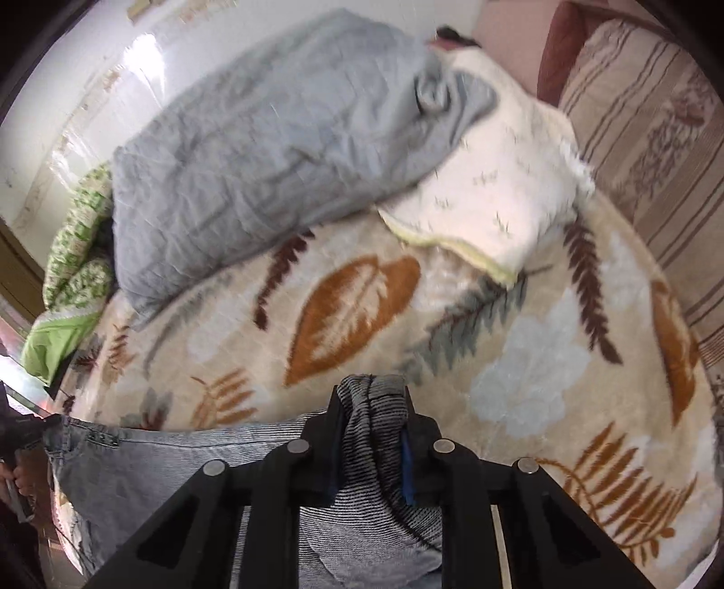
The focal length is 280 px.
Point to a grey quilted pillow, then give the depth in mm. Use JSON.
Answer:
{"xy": [272, 136], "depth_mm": 253}

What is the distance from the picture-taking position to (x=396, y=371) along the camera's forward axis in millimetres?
222

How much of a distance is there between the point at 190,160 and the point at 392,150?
0.282m

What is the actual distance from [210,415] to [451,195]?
1.120 feet

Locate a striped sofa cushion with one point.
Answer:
(647,136)

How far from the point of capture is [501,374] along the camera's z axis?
0.198 m

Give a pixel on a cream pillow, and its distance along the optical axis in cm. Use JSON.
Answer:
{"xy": [498, 195], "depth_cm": 21.9}

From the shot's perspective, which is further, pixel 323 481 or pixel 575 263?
pixel 575 263

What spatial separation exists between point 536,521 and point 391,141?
297 mm

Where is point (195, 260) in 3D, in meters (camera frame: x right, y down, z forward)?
(-0.239, -0.083, 0.329)

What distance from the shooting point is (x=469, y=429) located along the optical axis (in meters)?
0.184

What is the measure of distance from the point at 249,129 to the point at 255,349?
26.6 centimetres

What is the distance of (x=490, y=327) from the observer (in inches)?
8.64

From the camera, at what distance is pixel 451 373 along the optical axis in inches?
7.99

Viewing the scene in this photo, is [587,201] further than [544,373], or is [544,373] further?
[587,201]

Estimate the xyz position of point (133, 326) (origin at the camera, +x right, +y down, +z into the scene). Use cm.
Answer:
(-45.1, 1.4, 39.7)

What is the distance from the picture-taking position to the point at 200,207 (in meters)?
0.283

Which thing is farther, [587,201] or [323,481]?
[587,201]

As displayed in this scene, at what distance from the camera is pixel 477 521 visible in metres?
0.047

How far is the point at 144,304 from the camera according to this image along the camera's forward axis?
369 mm

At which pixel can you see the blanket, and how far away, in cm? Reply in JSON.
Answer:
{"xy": [362, 308], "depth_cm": 27.5}
